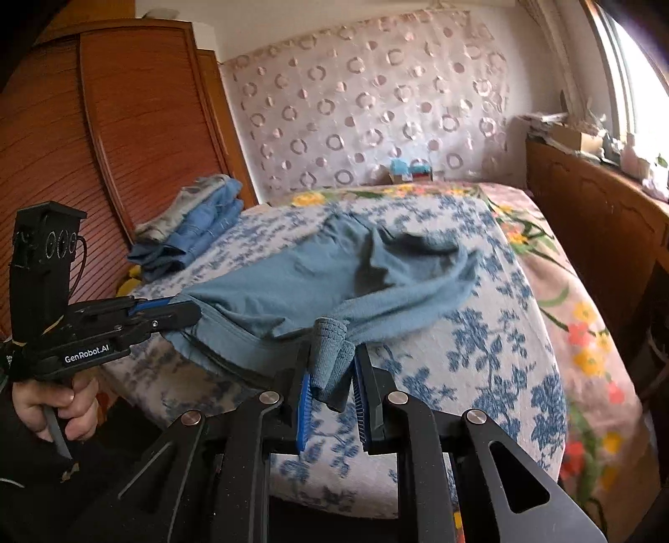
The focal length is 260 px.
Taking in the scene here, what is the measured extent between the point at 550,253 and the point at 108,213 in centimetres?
148.6

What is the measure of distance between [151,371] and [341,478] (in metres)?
0.223

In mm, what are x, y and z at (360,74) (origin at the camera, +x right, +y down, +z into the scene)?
(252, -1748, 1651)

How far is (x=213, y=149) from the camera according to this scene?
1262mm

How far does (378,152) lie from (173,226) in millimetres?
2055

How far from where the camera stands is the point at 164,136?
939mm

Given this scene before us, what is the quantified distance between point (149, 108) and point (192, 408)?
4.379 feet

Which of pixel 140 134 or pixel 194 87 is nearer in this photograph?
pixel 140 134

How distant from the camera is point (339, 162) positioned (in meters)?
2.194

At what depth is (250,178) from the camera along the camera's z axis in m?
2.444

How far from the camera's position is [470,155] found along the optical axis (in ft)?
5.899

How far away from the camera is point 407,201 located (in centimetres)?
42.6

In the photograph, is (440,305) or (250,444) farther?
(440,305)

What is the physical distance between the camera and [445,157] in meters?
1.894

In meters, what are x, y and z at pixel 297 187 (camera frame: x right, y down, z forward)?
(-0.307, -0.999, 2.451)

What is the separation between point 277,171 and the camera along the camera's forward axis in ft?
7.864

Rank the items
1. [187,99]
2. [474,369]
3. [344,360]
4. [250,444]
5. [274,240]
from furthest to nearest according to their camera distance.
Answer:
[187,99] > [274,240] > [474,369] > [344,360] > [250,444]

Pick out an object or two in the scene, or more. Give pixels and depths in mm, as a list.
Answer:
- wardrobe [126, 125]: 725 mm
